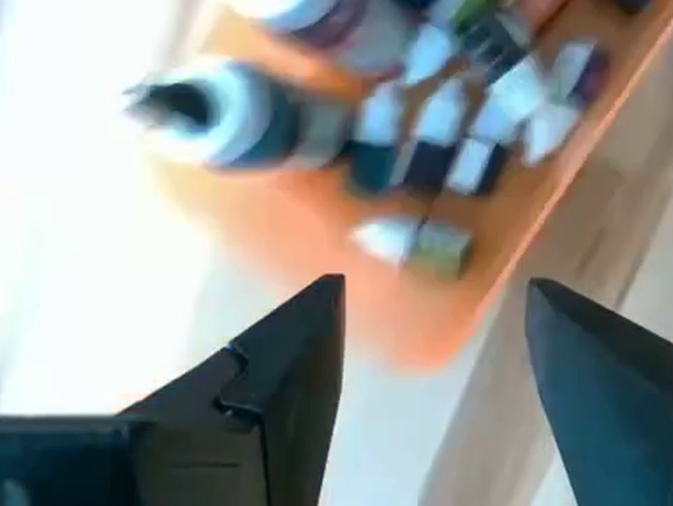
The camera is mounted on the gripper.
Relative to the hand, does the orange tray located at <628, 53> fall on the left or right?
right

In the end effector's frame, where vertically is the orange tray located at <628, 53> compared with the gripper's line of pointing (centimetres)?
up 3.7 centimetres

How far should I advance the hand so its fingertips are level with the orange tray located at <628, 53> (centimetres)?
12.3 centimetres

